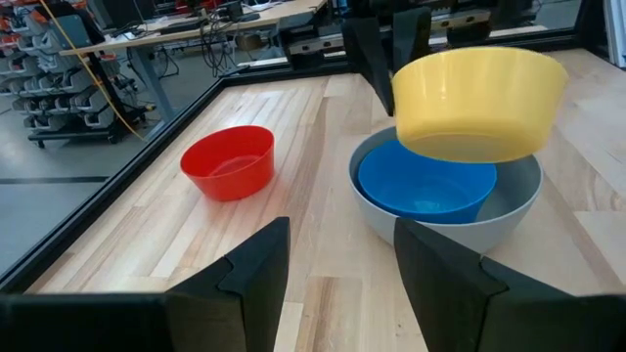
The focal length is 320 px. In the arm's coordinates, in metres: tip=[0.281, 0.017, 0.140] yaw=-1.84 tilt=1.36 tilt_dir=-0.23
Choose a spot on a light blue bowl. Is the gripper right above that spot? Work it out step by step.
Light blue bowl: at (426, 183)
Where the gripper would land: below the image
Gap right in the image ≈ 0.089 m
Gap up in the image ≈ 0.198 m
Image right, in the arm's axes = (cos(yaw), sin(yaw)) = (cos(-1.84), sin(-1.84)) = (-0.266, -0.964)
Image up, in the arm's axes = (-sin(yaw), cos(yaw)) = (0.964, -0.266)
Move = gap right * image right + gap up * image up = 0.089 * (-0.266, -0.964) + 0.198 * (0.964, -0.266) = (0.167, -0.138) m
New position = tip + move = (0.281, 0.017) + (0.167, -0.138) = (0.448, -0.121) m
Distance to move = sqrt(0.167^2 + (-0.138)^2) = 0.217 m
Lined up (within 0.02 m)? 0.217 >= 0.02, so no
